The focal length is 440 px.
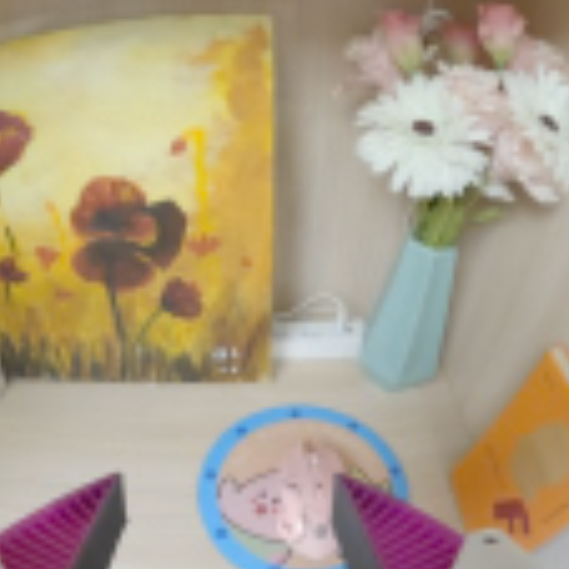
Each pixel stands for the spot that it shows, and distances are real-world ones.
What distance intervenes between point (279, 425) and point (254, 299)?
143 mm

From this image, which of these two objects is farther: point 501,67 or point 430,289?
point 430,289

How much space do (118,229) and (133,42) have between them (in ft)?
0.61

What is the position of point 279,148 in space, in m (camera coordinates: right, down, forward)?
(-0.003, -0.150, 0.472)

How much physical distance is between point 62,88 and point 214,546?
1.490 ft

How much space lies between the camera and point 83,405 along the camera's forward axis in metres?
0.47

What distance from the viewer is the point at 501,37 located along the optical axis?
0.28m

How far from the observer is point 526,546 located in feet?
0.94

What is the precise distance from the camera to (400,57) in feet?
1.06

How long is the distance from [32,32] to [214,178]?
25.6 centimetres

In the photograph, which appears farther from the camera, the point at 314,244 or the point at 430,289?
the point at 314,244

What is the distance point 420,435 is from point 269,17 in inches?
18.25

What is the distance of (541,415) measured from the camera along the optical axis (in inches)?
12.21

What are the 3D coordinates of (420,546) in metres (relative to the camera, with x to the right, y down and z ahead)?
(0.039, 0.069, 0.100)

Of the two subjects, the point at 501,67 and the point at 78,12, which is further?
the point at 78,12

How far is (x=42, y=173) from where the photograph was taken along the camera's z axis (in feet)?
1.25

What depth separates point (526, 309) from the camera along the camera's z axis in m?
0.39

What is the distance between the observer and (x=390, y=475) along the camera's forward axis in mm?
428

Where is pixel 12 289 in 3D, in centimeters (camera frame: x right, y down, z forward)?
(-30.1, 0.2, 42.5)

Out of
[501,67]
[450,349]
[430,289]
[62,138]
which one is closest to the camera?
[501,67]

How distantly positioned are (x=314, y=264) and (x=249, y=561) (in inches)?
14.13

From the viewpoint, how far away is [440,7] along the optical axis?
0.39 meters

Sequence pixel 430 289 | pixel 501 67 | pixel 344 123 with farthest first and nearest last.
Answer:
pixel 344 123 → pixel 430 289 → pixel 501 67
